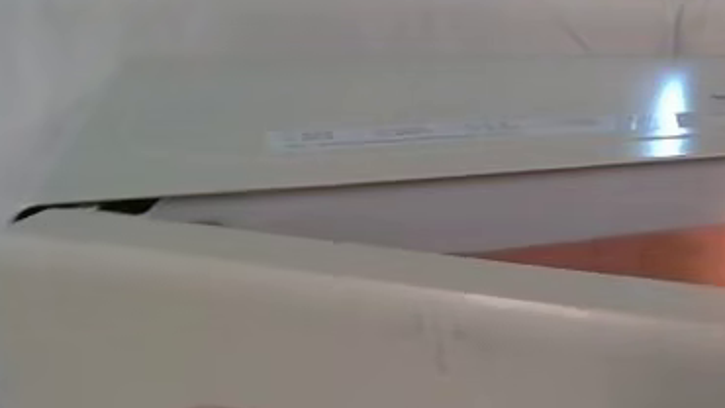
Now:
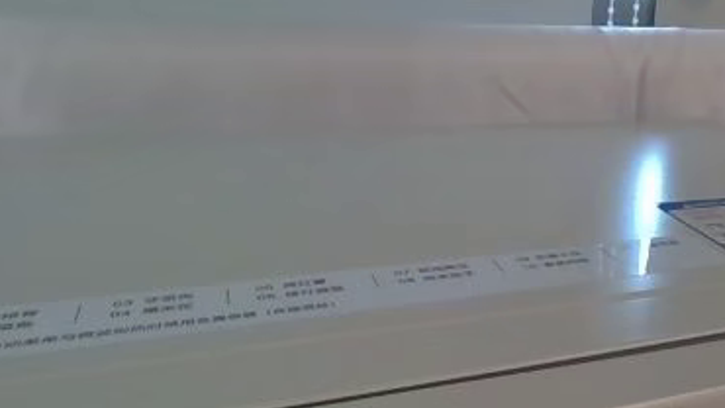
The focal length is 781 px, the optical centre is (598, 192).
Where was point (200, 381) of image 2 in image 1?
[465, 161]
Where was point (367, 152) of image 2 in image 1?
[476, 69]
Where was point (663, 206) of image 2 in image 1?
[717, 99]
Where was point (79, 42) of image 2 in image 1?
out of view
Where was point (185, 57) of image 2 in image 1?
out of view
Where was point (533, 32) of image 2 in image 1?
out of view
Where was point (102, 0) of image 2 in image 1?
out of view
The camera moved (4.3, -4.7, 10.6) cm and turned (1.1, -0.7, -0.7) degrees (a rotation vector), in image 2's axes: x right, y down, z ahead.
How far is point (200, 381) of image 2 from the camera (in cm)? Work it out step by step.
Same point in image 1: (465, 161)
Lens distortion: small
Without the rotation = (465, 161) rotated by (-1.1, 0.7, 0.7) degrees = (475, 174)
Parallax in x = 475 − 200 = 275 px
Pixels from centre = 475 − 598 = -123 px
Depth = (focal length × move right − pixels from centre × move ahead) ÷ parallax = (781 × 4.3 − (-123) × 10.6) ÷ 275 = (3358.3 − (-1303.8)) ÷ 275 = 4662.1 ÷ 275 = 17.0 cm
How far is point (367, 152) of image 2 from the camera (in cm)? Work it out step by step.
Same point in image 1: (476, 69)
Lens distortion: small
Without the rotation = (476, 69) rotated by (-1.1, 0.7, 0.7) degrees = (488, 83)
Parallax in x = 488 − 367 = 121 px
Pixels from centre = 488 − 598 = -110 px
Depth = (focal length × move right − pixels from centre × move ahead) ÷ parallax = (781 × 4.3 − (-110) × 10.6) ÷ 121 = (3358.3 − (-1166)) ÷ 121 = 4524.3 ÷ 121 = 37.4 cm
